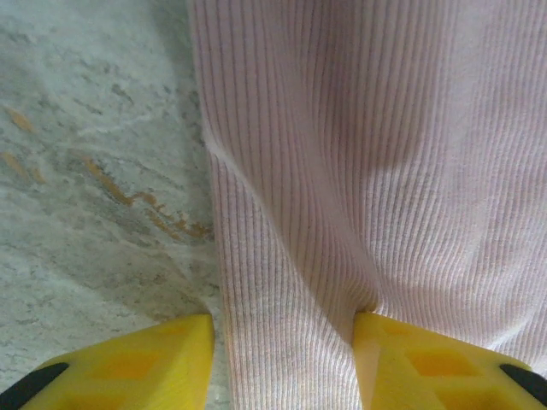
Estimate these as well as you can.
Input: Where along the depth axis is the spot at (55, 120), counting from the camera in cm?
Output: The depth is 6.1 centimeters.
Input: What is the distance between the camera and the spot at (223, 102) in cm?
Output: 6.3 centimeters from the camera.
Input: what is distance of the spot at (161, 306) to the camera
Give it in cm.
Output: Around 8.6 centimeters.
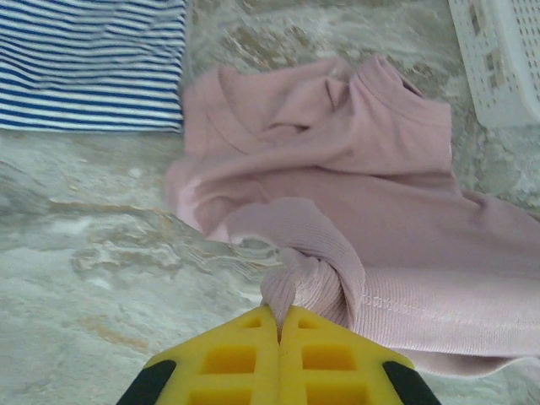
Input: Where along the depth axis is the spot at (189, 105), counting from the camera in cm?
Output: The depth is 34.2 centimeters.
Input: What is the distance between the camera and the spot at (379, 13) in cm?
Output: 41.9 centimeters from the camera.
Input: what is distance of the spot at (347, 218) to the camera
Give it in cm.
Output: Around 33.0 centimeters.
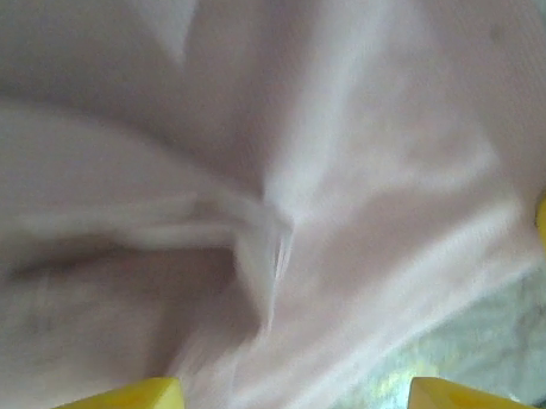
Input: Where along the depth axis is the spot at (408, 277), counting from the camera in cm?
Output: The depth is 17.9 centimeters.
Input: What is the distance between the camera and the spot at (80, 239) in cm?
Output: 11.8 centimeters from the camera.
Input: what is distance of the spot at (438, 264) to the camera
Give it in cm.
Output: Around 18.2 centimeters.
